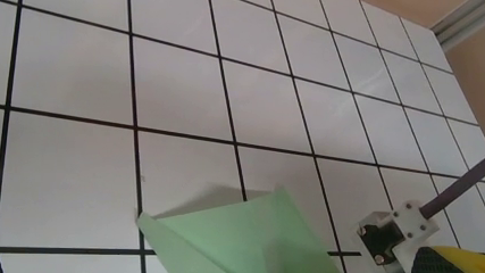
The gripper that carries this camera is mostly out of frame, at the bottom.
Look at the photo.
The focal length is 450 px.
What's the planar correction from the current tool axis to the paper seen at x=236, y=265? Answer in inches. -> 1.0 in right, then 7.8 in down
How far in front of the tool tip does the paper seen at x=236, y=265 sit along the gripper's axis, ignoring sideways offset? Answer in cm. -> 19.0 cm
